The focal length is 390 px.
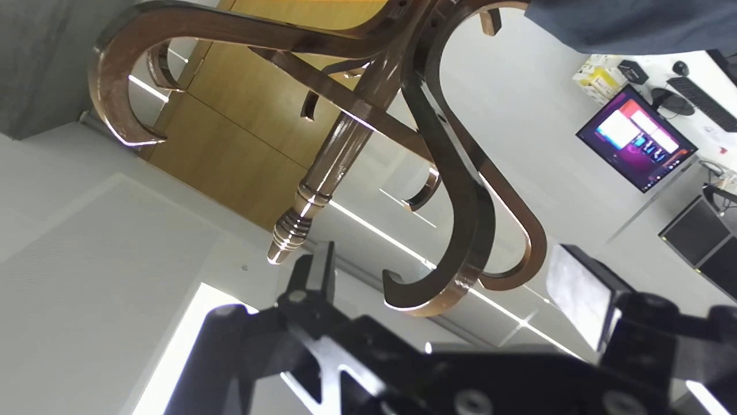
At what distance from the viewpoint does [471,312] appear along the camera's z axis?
3.20 metres

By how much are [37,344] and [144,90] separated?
1.94 metres

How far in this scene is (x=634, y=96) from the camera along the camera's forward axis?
2187 mm

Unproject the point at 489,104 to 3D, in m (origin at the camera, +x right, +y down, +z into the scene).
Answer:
(0.816, -0.660, 2.527)

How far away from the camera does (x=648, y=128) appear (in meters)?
2.24

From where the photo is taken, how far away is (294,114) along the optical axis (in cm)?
238.8

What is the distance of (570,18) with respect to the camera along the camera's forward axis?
0.36 m

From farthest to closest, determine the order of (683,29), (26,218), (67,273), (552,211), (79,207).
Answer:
(552,211) > (26,218) > (79,207) > (67,273) > (683,29)

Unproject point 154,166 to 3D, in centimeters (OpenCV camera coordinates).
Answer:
(-129.4, -24.9, 244.6)

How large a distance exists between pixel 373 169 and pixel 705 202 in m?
2.25

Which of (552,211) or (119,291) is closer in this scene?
(119,291)

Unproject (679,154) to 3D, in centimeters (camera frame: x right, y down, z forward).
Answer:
(183.3, -30.6, 228.2)

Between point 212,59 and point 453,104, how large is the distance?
57.97 inches

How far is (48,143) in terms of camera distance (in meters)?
2.01

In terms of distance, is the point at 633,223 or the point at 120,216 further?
the point at 633,223

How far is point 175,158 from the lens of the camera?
243.8 cm

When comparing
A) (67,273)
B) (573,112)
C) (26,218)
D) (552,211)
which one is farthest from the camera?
(552,211)

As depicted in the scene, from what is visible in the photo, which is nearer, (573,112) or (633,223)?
(573,112)

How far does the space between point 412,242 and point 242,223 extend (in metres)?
1.21

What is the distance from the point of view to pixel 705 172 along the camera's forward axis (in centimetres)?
281.9

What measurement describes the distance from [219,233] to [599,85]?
2.25 meters

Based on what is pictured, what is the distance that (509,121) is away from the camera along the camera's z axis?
257.8 cm

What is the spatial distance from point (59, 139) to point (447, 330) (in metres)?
2.88
